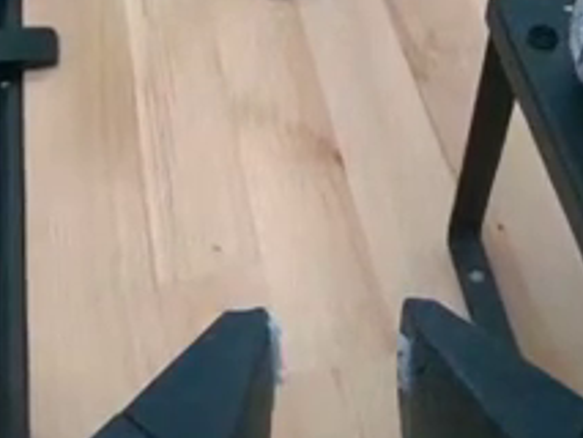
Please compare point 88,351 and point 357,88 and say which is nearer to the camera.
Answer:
point 88,351
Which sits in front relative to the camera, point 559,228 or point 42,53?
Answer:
point 559,228
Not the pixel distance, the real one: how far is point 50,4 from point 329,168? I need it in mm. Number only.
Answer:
200
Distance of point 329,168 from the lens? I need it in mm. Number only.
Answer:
418
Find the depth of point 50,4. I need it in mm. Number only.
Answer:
498
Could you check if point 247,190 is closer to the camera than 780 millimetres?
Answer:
Yes.
